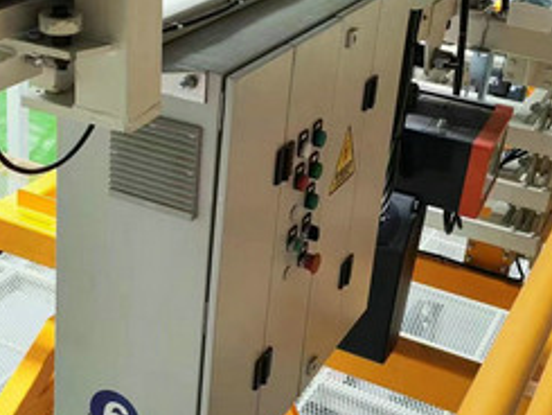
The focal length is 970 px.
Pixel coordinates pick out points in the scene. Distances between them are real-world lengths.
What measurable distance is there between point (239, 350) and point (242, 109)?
70 centimetres

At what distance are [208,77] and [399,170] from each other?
173 centimetres

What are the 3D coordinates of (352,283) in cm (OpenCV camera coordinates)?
(25, 25, 329)

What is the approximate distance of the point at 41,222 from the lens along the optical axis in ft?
13.5

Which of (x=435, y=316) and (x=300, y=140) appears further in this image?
(x=435, y=316)

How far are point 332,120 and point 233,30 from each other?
488 millimetres

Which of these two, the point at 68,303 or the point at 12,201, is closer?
the point at 68,303

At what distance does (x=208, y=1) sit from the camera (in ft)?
7.94

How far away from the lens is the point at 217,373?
2.43 meters

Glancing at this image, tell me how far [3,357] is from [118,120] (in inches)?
284

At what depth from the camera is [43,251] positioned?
4.07 m

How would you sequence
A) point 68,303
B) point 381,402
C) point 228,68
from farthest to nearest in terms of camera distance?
1. point 381,402
2. point 68,303
3. point 228,68

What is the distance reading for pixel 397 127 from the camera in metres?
3.52

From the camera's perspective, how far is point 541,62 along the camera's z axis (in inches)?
199

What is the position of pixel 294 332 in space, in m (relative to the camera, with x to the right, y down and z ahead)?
(0.05, 0.37, 2.90)

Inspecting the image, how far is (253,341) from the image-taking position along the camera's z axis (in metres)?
2.61

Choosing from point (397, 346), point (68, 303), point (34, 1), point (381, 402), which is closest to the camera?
point (34, 1)

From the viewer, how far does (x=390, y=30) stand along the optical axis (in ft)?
9.68

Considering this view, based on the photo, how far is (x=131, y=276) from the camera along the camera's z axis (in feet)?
7.90

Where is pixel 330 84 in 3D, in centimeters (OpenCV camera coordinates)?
(15, -33, 262)

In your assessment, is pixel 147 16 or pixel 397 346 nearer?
pixel 147 16

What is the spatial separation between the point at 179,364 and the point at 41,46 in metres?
1.01

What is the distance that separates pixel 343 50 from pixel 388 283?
1413 mm
